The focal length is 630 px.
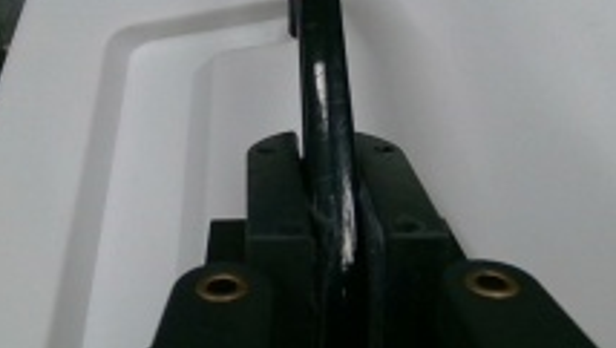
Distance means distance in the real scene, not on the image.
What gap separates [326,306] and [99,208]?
0.13m

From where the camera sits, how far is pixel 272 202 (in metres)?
0.08

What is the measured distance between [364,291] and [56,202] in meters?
0.13

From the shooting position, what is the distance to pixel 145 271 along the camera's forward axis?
0.18 metres

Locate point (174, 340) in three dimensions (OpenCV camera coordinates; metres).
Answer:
(-0.013, 0.016, 0.062)

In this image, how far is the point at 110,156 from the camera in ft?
0.66

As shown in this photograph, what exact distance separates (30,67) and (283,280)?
18.0 cm

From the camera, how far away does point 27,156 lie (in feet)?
0.64

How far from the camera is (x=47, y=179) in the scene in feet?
0.62

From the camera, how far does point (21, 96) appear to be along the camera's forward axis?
0.692 ft

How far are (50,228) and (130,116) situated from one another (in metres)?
0.05

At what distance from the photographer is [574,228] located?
0.15 metres

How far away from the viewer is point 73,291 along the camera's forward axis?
0.566 ft

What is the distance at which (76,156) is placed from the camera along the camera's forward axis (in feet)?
0.63

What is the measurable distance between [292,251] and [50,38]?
7.38 inches

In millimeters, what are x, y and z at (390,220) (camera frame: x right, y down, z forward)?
(10, 6, 77)

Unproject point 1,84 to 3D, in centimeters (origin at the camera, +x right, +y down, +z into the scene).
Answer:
(-11.0, -3.2, 21.6)
